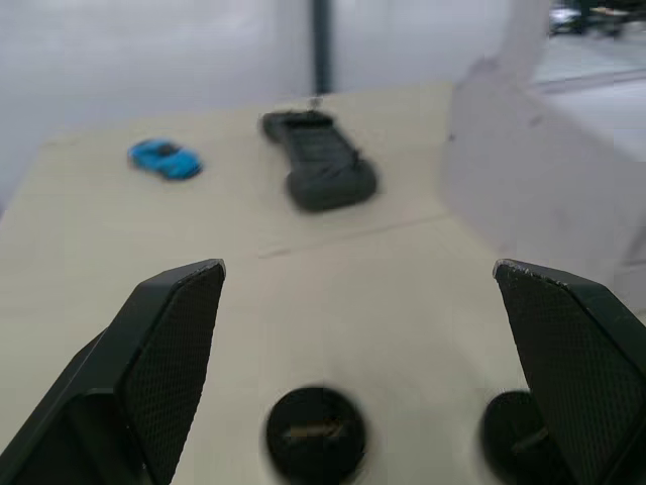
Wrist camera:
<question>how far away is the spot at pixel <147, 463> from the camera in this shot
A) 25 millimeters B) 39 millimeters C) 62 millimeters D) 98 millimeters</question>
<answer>C</answer>
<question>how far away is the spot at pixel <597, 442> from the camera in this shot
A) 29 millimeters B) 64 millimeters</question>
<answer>B</answer>
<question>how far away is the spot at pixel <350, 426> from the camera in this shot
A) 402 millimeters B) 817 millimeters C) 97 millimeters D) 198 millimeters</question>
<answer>D</answer>
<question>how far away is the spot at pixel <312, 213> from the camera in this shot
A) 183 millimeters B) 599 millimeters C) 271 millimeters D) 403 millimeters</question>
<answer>D</answer>
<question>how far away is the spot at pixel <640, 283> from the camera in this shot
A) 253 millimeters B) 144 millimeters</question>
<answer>A</answer>
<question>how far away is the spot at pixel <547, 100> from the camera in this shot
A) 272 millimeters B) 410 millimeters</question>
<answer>A</answer>
